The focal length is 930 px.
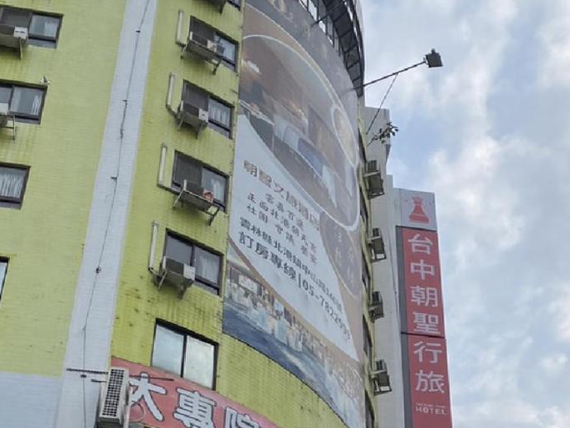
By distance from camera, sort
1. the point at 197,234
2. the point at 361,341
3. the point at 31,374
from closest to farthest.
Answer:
1. the point at 31,374
2. the point at 197,234
3. the point at 361,341

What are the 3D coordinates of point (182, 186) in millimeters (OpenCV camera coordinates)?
(-2935, -798, 27401)

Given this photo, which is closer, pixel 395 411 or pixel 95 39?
pixel 95 39

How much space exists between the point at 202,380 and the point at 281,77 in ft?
42.5

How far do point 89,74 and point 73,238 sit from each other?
5.87 meters

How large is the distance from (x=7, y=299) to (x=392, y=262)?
2237 cm

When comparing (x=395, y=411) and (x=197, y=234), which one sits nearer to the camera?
(x=197, y=234)

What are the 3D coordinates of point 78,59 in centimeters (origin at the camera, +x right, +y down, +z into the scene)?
(-608, -456, 2836)

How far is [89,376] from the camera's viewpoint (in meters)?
22.4

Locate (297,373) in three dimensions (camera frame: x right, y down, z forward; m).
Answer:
(0.37, 4.70, 27.43)

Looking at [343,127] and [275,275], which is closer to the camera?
[275,275]

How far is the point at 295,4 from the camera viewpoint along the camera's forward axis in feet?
121

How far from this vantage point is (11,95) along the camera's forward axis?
2744cm

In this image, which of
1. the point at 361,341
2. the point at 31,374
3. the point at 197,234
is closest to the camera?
the point at 31,374

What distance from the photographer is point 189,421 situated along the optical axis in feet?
76.7

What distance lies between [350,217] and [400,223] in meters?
9.06

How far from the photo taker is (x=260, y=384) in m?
25.9

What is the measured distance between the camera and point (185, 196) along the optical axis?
26.6 m

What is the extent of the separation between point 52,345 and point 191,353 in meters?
3.76

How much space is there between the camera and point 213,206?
27464mm

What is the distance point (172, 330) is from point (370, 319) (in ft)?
47.6

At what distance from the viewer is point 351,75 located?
43108 millimetres

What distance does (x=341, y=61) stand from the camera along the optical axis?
3929 cm
